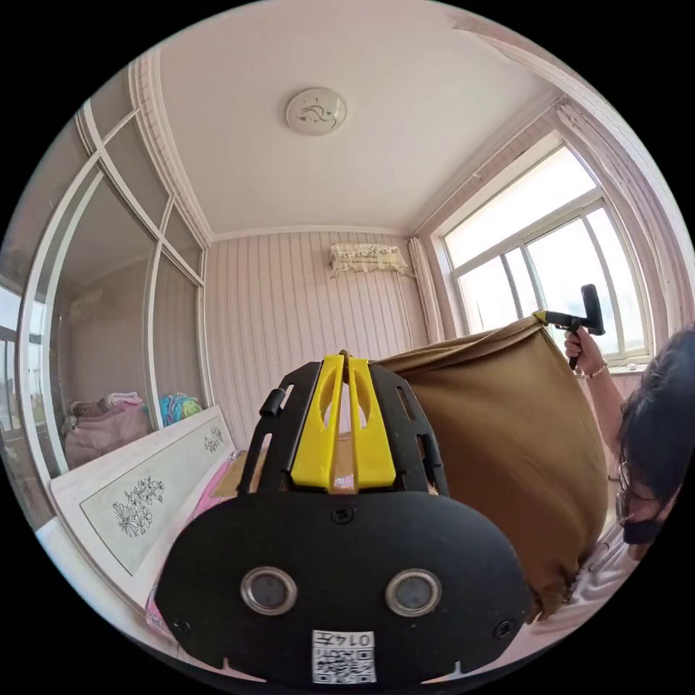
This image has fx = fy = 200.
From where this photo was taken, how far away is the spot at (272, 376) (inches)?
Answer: Maybe 86.1 inches.
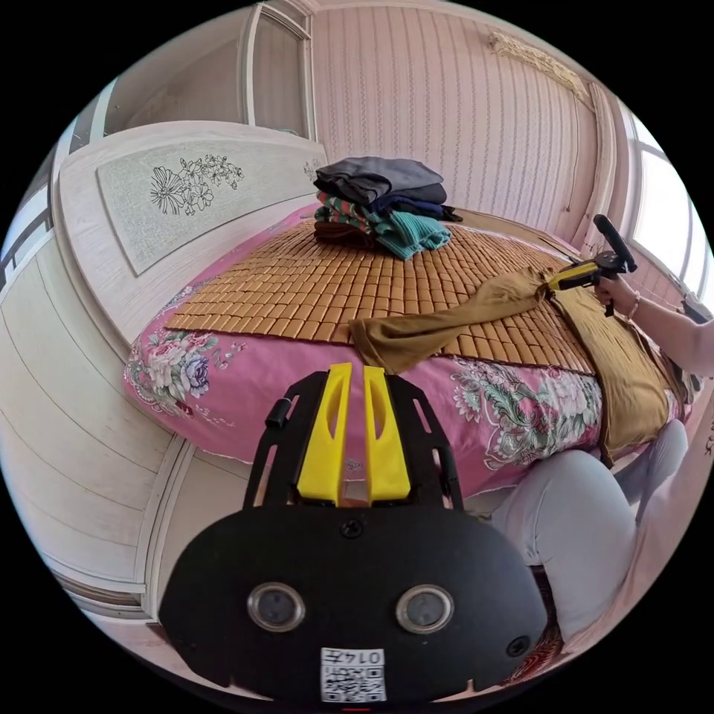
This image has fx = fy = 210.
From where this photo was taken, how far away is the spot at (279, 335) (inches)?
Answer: Maybe 11.9 inches.
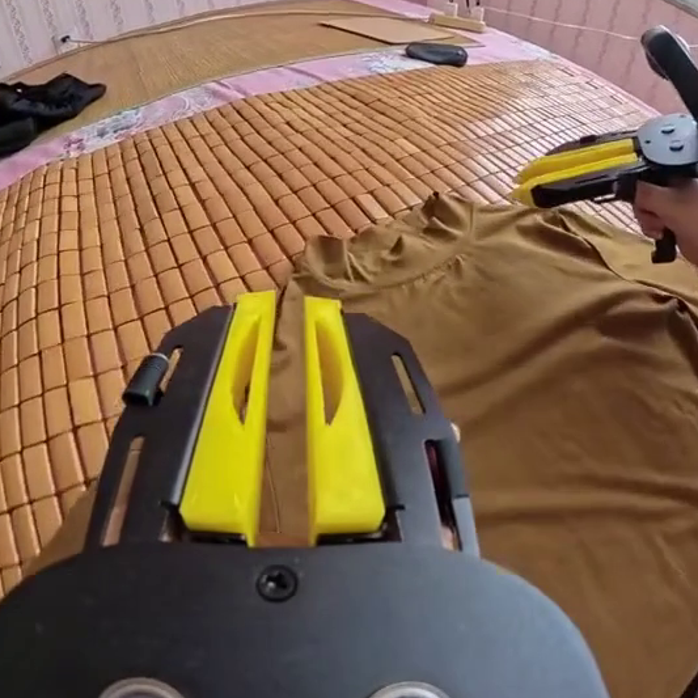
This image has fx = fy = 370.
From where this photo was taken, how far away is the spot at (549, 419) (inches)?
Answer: Maybe 10.7 inches.
